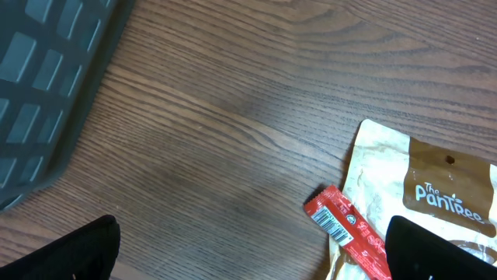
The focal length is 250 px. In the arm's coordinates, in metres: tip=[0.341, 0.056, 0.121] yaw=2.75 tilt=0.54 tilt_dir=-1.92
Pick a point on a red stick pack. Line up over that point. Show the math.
Red stick pack: at (330, 209)
Spot straight below the gripper: (252, 191)
Offset right in the picture ≈ 0.064 m
Offset up in the picture ≈ -0.014 m
Picture right, in the arm's axes = (cos(yaw), sin(yaw)) = (cos(2.75), sin(2.75)) = (-0.924, 0.382)
Picture up, in the arm's axes = (-sin(yaw), cos(yaw)) = (-0.382, -0.924)
Move = offset right · picture right + offset up · picture up = 0.064 · (-0.924, 0.382) + (-0.014) · (-0.382, -0.924) = (-0.054, 0.037) m
Target = tip + move = (0.341, 0.056) + (-0.054, 0.037) = (0.287, 0.093) m
Length of the move = √((-0.054)² + 0.037²) = 0.065 m
Lined up already (within 0.02 m)? 0.065 ≥ 0.02, so no
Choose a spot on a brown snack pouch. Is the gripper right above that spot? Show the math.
Brown snack pouch: at (415, 180)
Spot straight below the gripper: (252, 191)
Offset right in the picture ≈ 0.130 m
Offset up in the picture ≈ 0.012 m
Picture right, in the arm's axes = (cos(yaw), sin(yaw)) = (cos(2.75), sin(2.75)) = (-0.924, 0.382)
Picture up, in the arm's axes = (-sin(yaw), cos(yaw)) = (-0.382, -0.924)
Move = offset right · picture right + offset up · picture up = 0.130 · (-0.924, 0.382) + 0.012 · (-0.382, -0.924) = (-0.125, 0.039) m
Target = tip + move = (0.341, 0.056) + (-0.125, 0.039) = (0.216, 0.095) m
Length of the move = √((-0.125)² + 0.039²) = 0.131 m
Lined up (within 0.02 m)? 0.131 ≥ 0.02, so no
